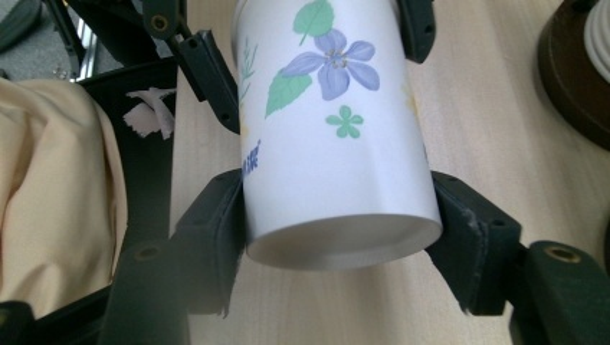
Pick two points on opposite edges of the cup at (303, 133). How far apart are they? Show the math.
Actual span ≈ 4.2 cm
Edge pixels: (242, 138), (417, 125)
Apparent span = √((417 - 242)² + (138 - 125)²) = 175 px
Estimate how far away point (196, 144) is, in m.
0.182
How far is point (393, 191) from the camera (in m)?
0.063
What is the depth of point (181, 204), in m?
0.171
